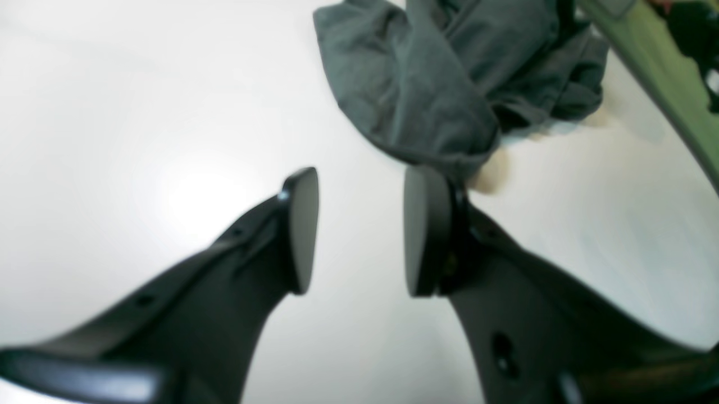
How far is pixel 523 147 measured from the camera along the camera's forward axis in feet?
1.091

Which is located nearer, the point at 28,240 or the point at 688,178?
the point at 28,240

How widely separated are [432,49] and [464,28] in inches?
2.28

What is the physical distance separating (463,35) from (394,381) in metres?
0.331

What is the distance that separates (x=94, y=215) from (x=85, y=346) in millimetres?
270

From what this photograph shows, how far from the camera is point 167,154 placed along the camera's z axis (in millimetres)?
282

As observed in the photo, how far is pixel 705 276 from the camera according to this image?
0.921 ft

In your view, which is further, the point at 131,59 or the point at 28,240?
the point at 131,59

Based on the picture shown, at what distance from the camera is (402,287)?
251 mm

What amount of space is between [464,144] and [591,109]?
18.7 cm

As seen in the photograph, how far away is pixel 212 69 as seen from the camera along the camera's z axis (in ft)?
1.109

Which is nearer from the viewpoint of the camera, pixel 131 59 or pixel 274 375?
pixel 274 375

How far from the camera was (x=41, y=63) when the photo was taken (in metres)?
0.319

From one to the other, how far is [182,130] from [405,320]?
27.2 cm

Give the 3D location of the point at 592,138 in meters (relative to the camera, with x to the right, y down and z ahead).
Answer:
(0.262, -0.077, 0.349)

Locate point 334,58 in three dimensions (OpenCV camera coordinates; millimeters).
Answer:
(-36, -171, 354)

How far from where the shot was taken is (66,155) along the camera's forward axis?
27.1cm

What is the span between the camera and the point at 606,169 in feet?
1.080

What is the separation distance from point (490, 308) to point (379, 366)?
6.81 inches

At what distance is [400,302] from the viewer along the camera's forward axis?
0.805ft

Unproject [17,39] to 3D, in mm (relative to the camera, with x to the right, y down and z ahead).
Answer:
(-394, -188, 334)
